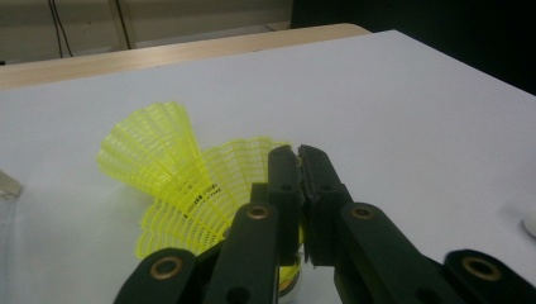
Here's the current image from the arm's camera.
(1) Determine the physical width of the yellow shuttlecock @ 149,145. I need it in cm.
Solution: Close to 5.8 cm.
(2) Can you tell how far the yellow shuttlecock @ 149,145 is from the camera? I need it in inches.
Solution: Looks like 6.1 in.
